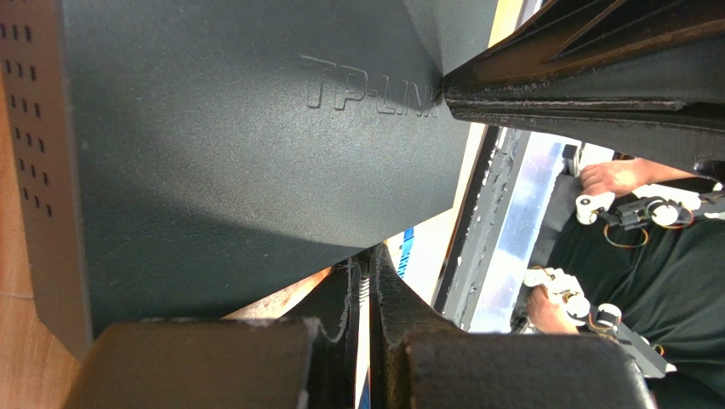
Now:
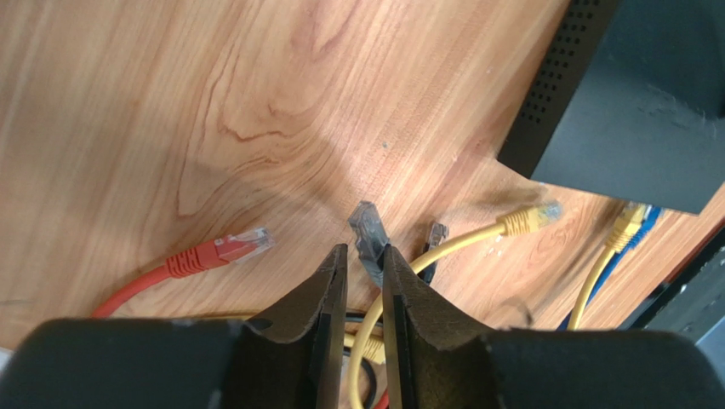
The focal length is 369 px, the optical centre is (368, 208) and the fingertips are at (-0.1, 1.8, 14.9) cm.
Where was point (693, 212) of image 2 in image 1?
[448, 208]
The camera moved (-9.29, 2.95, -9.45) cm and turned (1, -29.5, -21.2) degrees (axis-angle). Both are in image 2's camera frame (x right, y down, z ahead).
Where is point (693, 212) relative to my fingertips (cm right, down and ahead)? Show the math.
Same point in image 1: (448, 208)
Lens distortion: small
With the camera's turn undone = (448, 208) rotated by (-1, 29.5, 21.2) degrees = (682, 296)
Disparity in y = 296 - 212 = 84 px
Pixels from centre = 296 - 208 = 88 px
Depth = (focal length · move down - pixels from centre · move ahead) / disparity = (369 · 2.95 - 88 · (-9.45)) / 84 = (1088.55 - (-831.6)) / 84 = 1920.15 / 84 = 22.9 cm
Right of the camera ≈ 20.5 cm
Down from the camera ≈ 0.3 cm
Offset = (right, down, depth) - fingertips = (20.5, 0.3, 22.9) - (-0.1, 1.8, 14.9) = (20.6, -1.5, 8.0) cm
Would closing now pinch that exact spot? no
